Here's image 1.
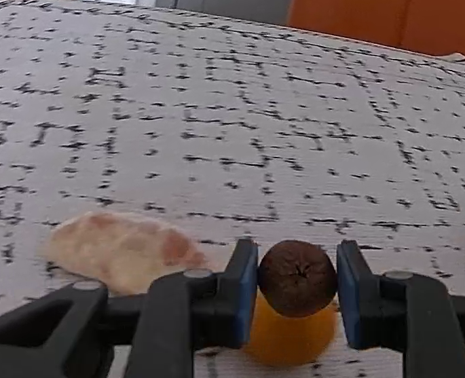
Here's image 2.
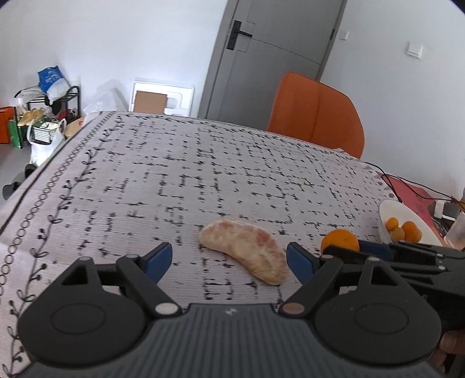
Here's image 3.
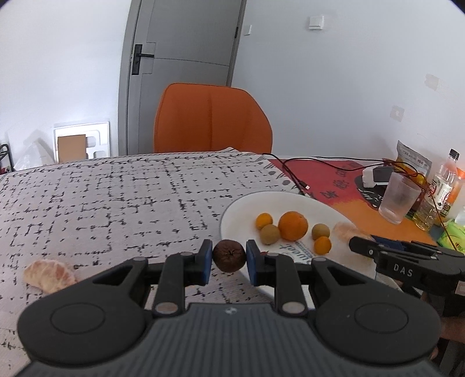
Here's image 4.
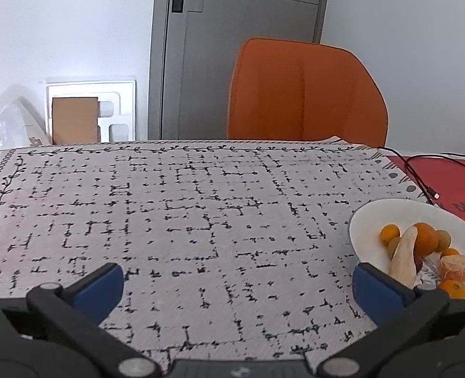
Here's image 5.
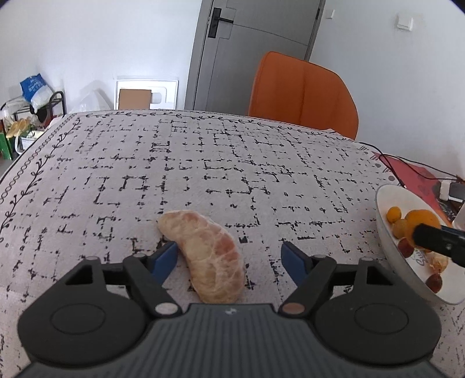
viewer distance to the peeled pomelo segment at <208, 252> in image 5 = 13.2 centimetres.
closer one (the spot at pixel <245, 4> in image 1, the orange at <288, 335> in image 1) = The orange at <288, 335> in image 1.
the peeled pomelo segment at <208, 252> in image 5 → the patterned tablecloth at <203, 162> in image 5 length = 14.7 centimetres.
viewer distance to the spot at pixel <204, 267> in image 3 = 9.8 centimetres.
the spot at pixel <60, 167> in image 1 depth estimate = 25.8 centimetres.
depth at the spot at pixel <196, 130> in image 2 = 38.4 centimetres.
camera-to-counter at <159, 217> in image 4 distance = 38.2 centimetres.
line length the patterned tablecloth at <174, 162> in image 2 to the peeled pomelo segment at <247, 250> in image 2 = 15.9 centimetres.
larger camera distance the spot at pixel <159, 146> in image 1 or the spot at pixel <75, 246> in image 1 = The spot at pixel <159, 146> in image 1.
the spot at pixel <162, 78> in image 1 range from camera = 35.6 centimetres.
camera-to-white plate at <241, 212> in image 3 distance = 28.2 centimetres.
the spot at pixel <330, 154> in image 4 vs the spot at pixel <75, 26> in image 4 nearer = The spot at pixel <330, 154> in image 4.
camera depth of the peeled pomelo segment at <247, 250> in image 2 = 18.9 centimetres.
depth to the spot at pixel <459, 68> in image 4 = 88.6 centimetres.
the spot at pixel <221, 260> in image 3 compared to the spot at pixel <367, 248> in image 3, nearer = The spot at pixel <221, 260> in image 3.
